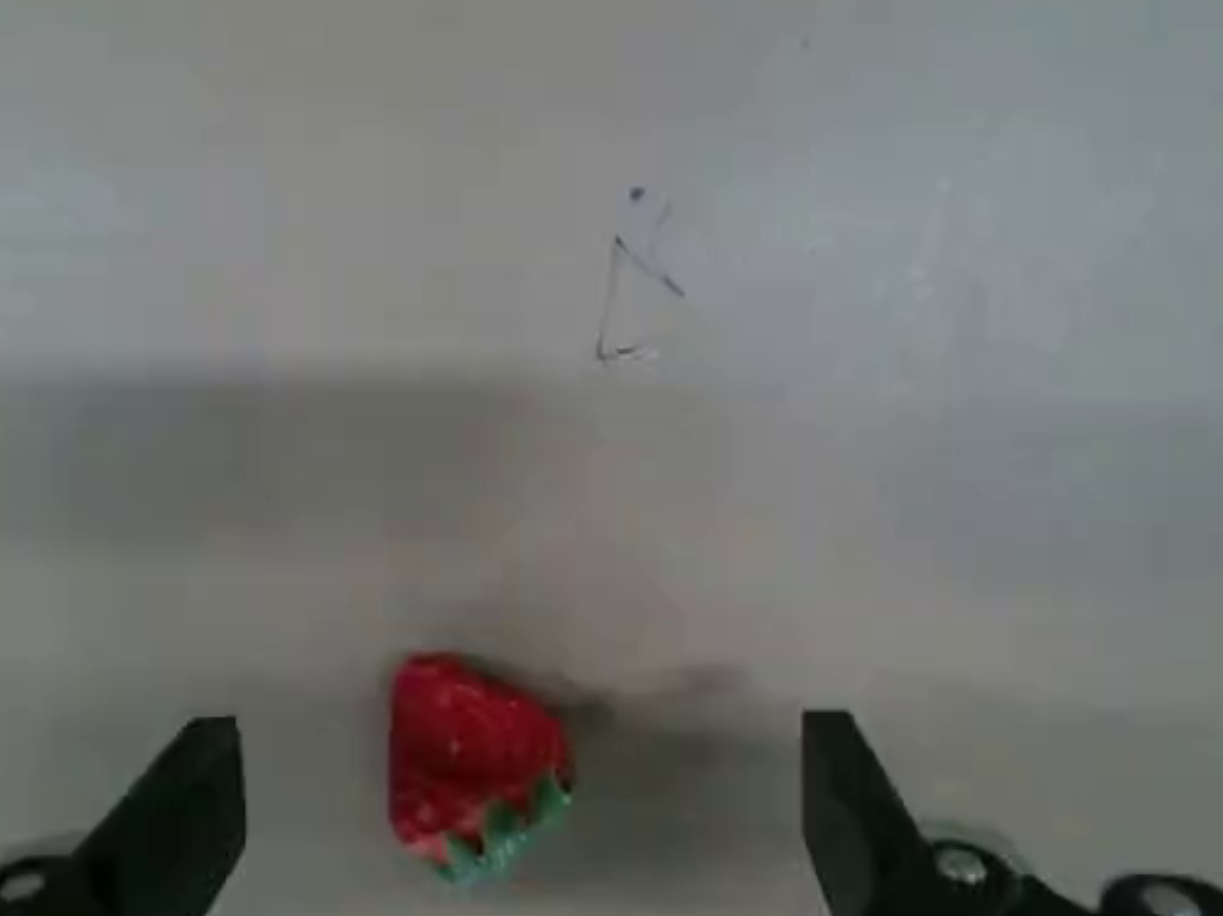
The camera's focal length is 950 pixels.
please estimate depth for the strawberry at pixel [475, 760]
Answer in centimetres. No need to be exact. 16
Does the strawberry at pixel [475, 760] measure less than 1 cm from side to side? No.
